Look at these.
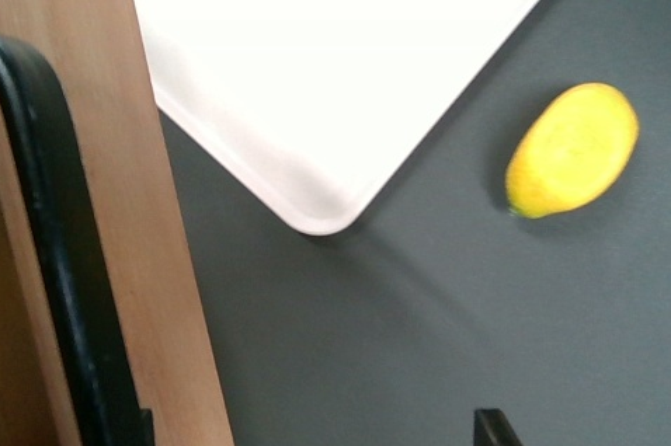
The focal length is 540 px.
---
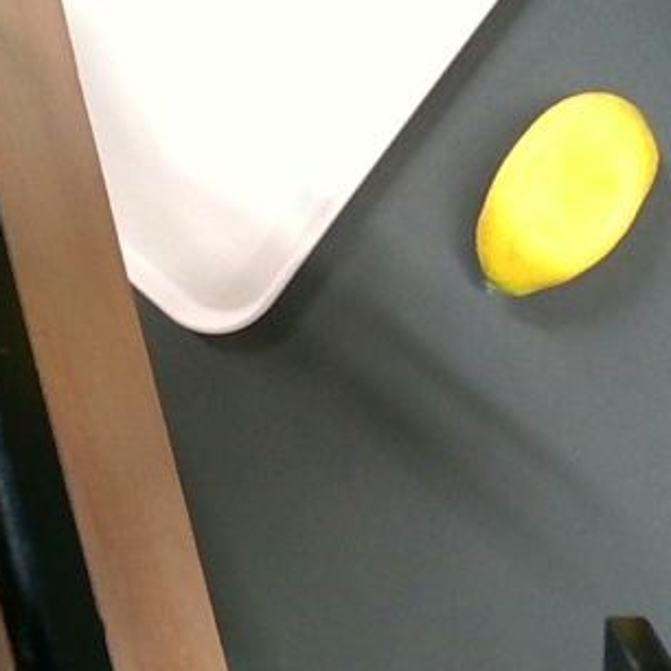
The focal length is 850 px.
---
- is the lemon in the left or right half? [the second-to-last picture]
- Right
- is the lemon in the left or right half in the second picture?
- Right
